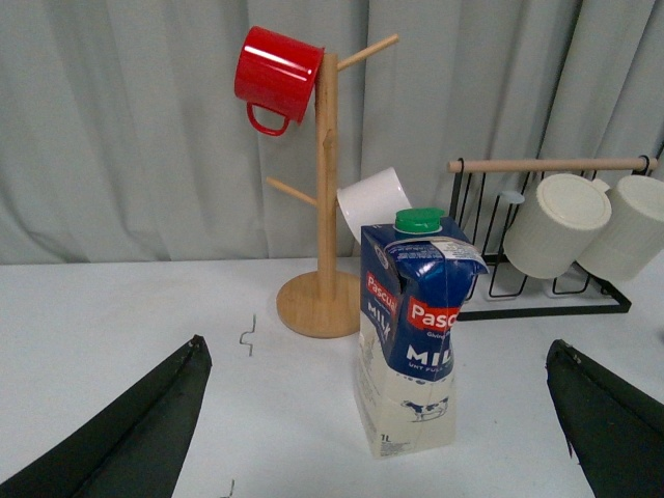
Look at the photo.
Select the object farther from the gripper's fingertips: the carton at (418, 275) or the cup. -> The cup
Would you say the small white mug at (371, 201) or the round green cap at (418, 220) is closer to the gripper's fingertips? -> The round green cap
